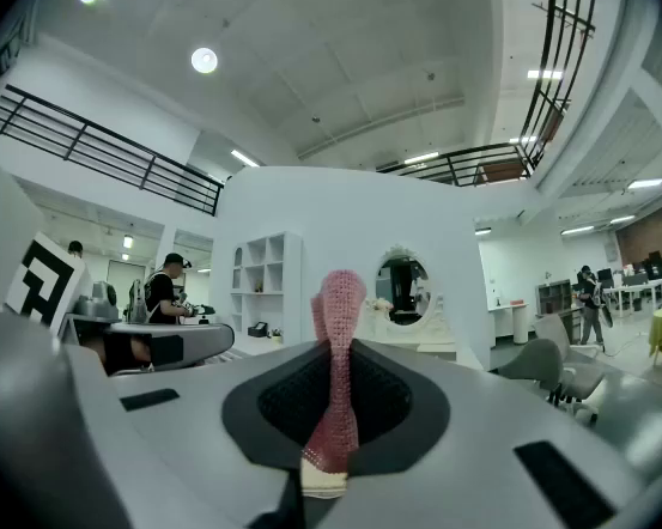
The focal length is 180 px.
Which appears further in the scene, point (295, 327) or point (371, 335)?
point (295, 327)

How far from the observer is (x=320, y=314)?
0.11 meters

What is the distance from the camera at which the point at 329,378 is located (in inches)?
3.92

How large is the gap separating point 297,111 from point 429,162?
3529mm

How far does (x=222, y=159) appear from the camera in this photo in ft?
12.18

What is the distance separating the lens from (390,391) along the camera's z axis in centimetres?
6.7

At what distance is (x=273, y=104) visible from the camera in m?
3.46

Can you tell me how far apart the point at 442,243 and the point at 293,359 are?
1475 mm

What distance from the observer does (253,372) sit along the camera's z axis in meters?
0.07

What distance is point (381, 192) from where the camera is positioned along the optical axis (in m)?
1.56

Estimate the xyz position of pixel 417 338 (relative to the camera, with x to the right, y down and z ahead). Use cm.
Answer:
(64.4, 57.1, 123.7)

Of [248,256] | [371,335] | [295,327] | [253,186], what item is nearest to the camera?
[371,335]

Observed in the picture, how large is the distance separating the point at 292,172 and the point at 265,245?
1045 millimetres

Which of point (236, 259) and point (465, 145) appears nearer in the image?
point (236, 259)

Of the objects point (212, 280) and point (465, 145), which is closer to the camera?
point (212, 280)

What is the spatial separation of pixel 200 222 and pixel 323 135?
13.034 feet

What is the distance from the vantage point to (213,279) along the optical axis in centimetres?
277.0

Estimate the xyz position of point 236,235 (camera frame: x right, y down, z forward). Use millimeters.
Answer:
(-1469, -435, 2615)

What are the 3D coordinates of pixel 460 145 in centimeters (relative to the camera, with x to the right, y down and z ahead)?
(393.7, -362.1, 402.2)

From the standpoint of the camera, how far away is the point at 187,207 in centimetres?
261.4

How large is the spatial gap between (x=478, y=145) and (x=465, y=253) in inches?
186.24

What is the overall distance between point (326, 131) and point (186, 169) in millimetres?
3587

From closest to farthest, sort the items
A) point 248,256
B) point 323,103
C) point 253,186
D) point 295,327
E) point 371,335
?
point 371,335 < point 295,327 < point 248,256 < point 253,186 < point 323,103
